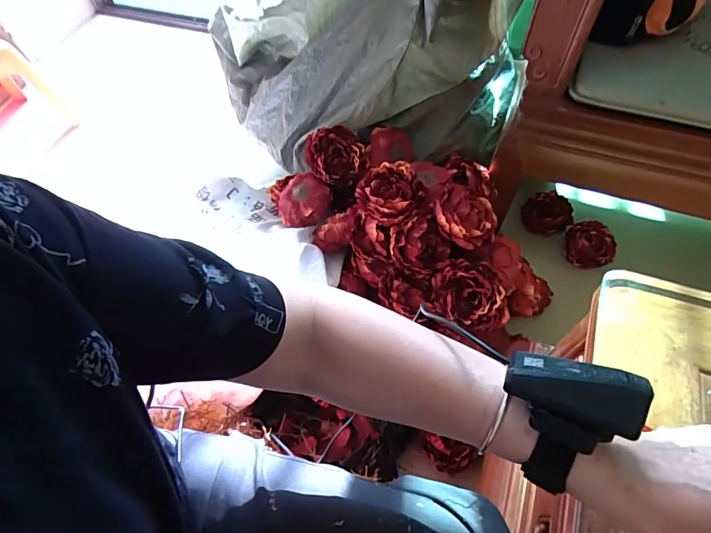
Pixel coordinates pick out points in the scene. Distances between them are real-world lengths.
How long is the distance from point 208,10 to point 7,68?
782mm

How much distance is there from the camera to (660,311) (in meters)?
0.36

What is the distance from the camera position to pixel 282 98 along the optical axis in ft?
2.86

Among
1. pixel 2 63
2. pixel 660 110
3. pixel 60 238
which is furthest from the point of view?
pixel 2 63

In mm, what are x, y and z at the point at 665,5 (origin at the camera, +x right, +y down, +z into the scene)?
(503, -424, 675)

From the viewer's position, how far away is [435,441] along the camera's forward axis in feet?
2.44

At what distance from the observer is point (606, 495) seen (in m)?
0.23

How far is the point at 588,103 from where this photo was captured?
2.204 ft

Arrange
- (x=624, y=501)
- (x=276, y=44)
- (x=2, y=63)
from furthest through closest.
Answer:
(x=2, y=63) > (x=276, y=44) > (x=624, y=501)

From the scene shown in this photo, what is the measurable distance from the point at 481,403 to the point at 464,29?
72.5 centimetres

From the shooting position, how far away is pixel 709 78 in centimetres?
71.4

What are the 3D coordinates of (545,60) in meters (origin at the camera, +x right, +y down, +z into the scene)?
(0.301, -0.327, 0.660)

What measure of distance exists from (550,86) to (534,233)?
45.0cm

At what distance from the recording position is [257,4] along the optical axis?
0.80m

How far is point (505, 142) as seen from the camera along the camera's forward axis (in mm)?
772

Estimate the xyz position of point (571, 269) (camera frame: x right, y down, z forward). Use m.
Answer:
(0.499, 0.007, 0.964)

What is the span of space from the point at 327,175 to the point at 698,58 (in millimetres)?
671

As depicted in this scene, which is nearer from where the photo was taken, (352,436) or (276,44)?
(352,436)

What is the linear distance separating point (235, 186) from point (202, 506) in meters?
0.72

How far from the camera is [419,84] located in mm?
854

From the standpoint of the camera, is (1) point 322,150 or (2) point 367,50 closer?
(2) point 367,50

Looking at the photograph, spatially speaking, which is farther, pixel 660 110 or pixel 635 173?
pixel 635 173

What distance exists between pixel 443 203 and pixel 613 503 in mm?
480
